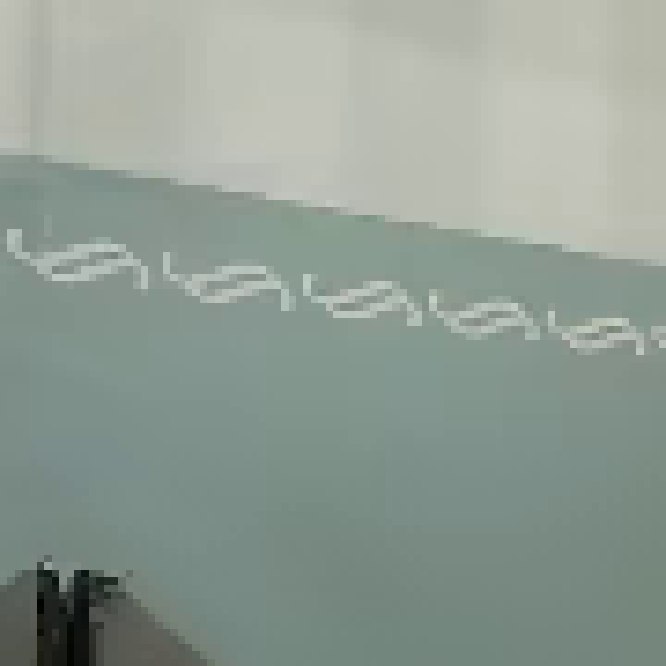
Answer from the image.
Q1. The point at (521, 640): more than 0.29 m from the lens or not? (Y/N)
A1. Y.

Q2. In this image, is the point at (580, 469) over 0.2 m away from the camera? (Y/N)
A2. Y.

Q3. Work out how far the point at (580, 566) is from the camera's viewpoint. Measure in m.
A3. 0.413 m from the camera.

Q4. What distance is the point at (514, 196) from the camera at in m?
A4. 0.409 m or so.

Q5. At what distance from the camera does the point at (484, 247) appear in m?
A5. It's roughly 0.402 m from the lens.

